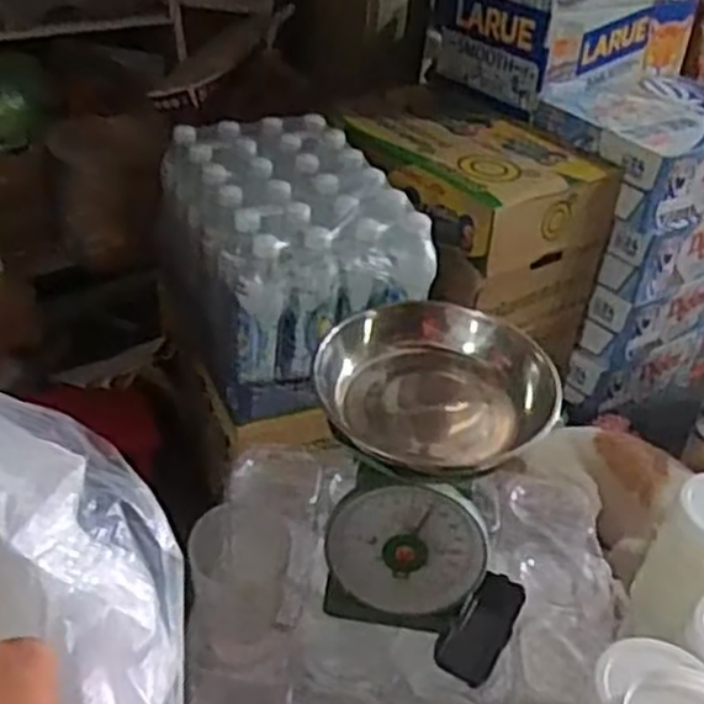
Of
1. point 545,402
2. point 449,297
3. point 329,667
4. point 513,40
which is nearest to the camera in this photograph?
point 545,402

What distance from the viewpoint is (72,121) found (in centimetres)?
145.9

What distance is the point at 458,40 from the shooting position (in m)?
1.572

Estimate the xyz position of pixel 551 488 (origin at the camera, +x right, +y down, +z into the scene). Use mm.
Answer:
(218, 149, 990)

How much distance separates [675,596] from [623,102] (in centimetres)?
89.4

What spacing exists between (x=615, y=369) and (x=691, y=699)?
914mm

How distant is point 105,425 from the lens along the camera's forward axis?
4.311ft

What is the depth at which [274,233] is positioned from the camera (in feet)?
3.473

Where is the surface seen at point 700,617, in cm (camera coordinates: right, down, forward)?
(26.2, 19.9, 68.7)

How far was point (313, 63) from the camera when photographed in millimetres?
2012

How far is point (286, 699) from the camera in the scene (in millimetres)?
857

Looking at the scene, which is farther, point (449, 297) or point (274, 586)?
point (449, 297)

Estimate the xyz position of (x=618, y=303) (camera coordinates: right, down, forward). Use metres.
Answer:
(0.418, -0.076, 1.419)

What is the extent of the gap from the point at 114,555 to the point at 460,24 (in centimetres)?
133.0

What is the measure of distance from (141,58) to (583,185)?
86.2 cm

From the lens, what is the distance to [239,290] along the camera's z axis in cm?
105.2

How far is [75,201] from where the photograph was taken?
1536mm

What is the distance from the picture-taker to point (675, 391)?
1656 mm

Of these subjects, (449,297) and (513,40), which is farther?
(513,40)

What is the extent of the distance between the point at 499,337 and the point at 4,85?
109.1 cm

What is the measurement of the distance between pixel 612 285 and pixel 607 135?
0.770ft

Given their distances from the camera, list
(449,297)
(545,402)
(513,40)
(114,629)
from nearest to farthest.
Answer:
(114,629), (545,402), (449,297), (513,40)
